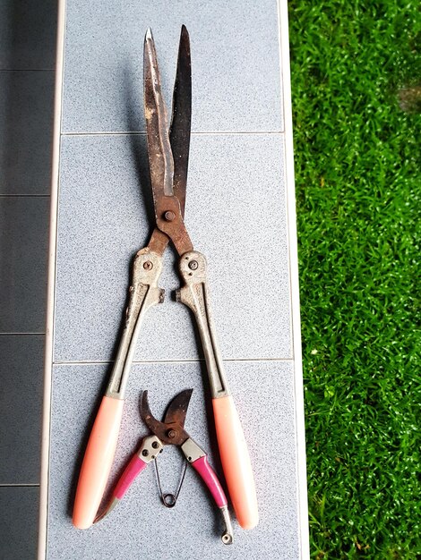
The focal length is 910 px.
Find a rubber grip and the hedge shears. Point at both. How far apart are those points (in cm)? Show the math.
Rubber grip: pixel (97, 462), depth ≈ 109.5 cm
Hedge shears: pixel (151, 294), depth ≈ 114.1 cm
Difference across the image ≈ 21.1 cm
Depth difference = 114.1 - 109.5 = 4.6 cm
Distance = √(difference across the image² + depth difference²) = √(21.1² + 4.6²) = 21.6 cm
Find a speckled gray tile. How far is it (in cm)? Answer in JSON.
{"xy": [193, 499], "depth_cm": 111.9}
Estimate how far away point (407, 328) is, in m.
1.43
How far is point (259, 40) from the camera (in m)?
1.24
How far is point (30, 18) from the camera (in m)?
1.53
